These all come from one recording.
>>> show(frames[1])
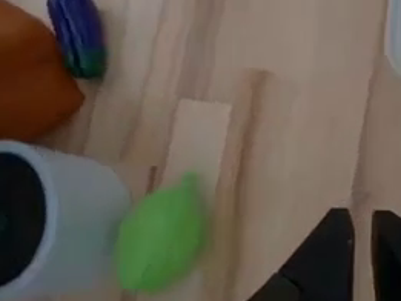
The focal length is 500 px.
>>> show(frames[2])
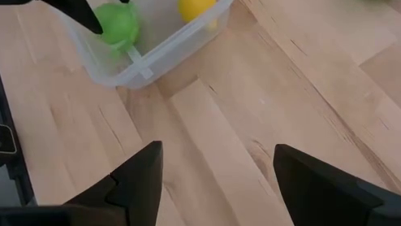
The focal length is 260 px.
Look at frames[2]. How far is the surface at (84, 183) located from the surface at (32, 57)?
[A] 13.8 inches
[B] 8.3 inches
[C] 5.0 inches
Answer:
B
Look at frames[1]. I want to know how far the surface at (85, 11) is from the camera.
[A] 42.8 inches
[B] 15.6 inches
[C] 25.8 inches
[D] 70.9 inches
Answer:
B
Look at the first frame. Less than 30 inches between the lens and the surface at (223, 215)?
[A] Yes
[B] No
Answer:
A
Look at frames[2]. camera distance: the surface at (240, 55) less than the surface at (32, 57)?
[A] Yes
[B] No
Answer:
A
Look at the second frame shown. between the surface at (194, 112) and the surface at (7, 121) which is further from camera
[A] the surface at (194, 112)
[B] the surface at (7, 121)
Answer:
B
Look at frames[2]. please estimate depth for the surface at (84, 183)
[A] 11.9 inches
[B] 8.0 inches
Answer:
A
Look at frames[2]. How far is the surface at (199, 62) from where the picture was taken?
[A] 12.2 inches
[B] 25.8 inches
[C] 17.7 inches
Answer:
A
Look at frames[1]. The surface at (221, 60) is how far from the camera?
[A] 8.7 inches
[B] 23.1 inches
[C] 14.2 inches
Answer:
C
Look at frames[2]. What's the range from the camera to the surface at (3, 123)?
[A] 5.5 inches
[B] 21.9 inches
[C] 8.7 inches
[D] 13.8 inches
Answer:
D
